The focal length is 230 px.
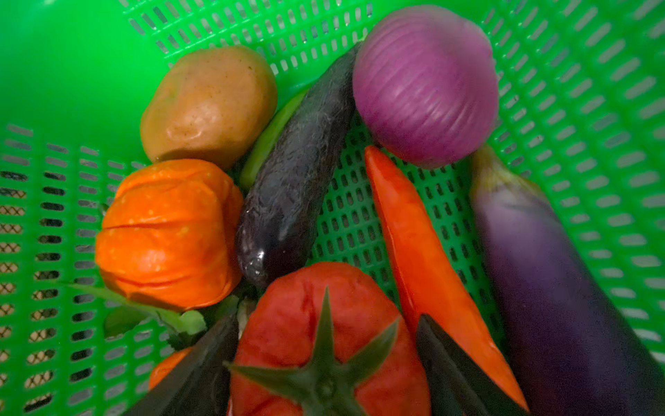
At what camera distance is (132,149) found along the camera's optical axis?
5.75 inches

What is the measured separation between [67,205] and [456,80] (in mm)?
191

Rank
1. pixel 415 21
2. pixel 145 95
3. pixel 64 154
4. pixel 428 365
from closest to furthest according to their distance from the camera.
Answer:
1. pixel 428 365
2. pixel 415 21
3. pixel 64 154
4. pixel 145 95

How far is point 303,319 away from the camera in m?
0.077

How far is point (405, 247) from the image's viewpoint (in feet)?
0.365

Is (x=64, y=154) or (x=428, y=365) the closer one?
(x=428, y=365)

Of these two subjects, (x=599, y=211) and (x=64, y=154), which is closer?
(x=599, y=211)

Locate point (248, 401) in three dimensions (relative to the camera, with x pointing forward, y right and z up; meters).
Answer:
(0.065, -0.022, -0.053)

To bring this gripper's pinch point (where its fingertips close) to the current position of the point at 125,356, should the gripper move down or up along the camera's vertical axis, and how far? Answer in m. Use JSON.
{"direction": "down", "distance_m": 0.023}

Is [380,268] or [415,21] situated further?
[380,268]

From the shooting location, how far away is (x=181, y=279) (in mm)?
101

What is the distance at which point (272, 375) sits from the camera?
2.55 inches

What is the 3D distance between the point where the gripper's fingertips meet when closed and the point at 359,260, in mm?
52

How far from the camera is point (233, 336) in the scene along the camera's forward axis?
0.086 meters

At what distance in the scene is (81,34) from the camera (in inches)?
4.62

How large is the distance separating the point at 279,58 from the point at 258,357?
0.507ft

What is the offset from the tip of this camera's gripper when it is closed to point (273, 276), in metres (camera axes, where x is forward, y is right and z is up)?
(0.012, -0.023, 0.017)

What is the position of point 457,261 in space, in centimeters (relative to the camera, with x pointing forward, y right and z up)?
(13.1, 7.4, -3.3)

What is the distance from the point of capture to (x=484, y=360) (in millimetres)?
91

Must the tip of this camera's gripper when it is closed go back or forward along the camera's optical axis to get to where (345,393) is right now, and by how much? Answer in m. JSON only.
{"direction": "back", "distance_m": 0.032}

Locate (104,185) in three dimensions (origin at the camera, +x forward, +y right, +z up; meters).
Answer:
(0.132, -0.127, 0.007)

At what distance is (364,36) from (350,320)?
0.154 meters

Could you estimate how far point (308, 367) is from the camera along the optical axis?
65 millimetres

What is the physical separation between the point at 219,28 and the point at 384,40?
0.313 ft

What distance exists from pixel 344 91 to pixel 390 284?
10.5 centimetres

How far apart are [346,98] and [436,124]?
5.2cm

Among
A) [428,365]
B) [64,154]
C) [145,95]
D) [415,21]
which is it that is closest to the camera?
[428,365]
